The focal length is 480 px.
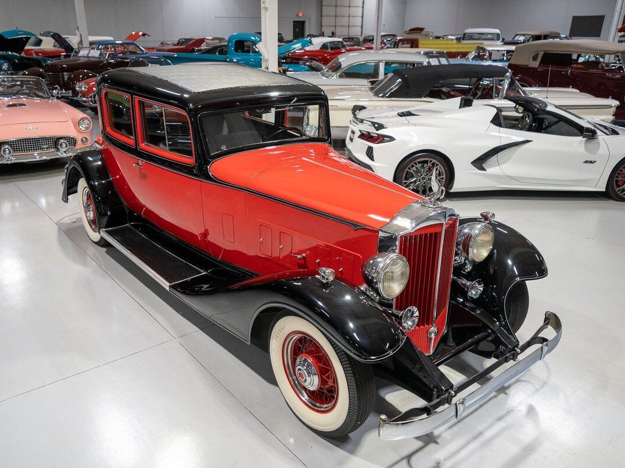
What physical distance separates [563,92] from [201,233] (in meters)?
8.38

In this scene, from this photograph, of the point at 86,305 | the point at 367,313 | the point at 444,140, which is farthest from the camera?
the point at 444,140

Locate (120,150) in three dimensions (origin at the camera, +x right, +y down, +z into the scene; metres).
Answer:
(-1.68, -0.73, 4.17)

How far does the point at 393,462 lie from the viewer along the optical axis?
2441 millimetres

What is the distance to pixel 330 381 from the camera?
8.16 ft

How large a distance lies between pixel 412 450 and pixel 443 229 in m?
1.18

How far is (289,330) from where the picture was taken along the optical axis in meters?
2.55

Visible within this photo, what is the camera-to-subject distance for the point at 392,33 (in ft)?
96.0

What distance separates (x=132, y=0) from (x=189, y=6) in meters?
3.12

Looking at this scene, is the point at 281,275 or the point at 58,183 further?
the point at 58,183

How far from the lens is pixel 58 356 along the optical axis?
3.17 metres

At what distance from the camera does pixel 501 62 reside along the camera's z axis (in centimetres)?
1408

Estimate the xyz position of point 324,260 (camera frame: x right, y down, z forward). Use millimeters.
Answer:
(71, 152, 2818)

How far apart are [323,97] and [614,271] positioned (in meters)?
3.14

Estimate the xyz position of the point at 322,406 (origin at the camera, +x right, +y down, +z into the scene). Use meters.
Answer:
(0.05, 0.91, 2.56)

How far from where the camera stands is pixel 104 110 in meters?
4.37

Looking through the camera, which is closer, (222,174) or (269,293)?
(269,293)

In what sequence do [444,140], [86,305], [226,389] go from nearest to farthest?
[226,389]
[86,305]
[444,140]

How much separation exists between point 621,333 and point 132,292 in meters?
3.77

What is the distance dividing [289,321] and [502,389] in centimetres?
145

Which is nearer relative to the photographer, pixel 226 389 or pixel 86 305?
pixel 226 389

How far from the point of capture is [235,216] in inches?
127

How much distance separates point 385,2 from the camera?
3096 centimetres
